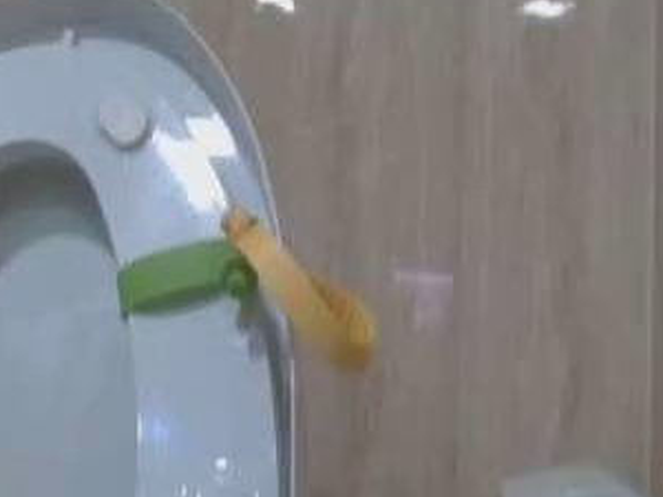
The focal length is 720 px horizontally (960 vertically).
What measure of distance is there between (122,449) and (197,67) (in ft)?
0.612

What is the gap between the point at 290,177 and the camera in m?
0.704

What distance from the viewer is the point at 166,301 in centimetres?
38.2

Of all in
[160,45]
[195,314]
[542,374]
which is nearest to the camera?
[195,314]

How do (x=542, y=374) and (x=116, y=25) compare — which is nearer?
(x=116, y=25)

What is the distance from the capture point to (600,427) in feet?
2.074

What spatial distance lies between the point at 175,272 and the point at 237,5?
1.320 ft

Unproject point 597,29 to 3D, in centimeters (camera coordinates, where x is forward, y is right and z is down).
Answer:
(69.3, 25.0, -15.3)

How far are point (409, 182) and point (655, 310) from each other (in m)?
0.238

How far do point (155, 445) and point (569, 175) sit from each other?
0.461m

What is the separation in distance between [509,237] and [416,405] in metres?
0.145

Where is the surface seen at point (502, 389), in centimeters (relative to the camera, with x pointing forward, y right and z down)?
(64.7, 15.5, 9.7)

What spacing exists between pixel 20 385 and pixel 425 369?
355 millimetres

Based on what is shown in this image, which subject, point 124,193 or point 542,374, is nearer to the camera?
point 124,193

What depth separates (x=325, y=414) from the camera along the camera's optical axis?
2.173 ft

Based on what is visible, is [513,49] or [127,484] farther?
[513,49]

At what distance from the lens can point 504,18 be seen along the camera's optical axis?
2.310 ft

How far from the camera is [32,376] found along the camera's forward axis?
17.53 inches

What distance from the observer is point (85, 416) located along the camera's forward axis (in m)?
0.432

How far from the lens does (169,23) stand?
48.5 cm

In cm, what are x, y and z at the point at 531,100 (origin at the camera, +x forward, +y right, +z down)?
(68.8, 18.8, -10.3)

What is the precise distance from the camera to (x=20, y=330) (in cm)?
45.4

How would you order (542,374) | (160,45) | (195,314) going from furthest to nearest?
(542,374) > (160,45) > (195,314)
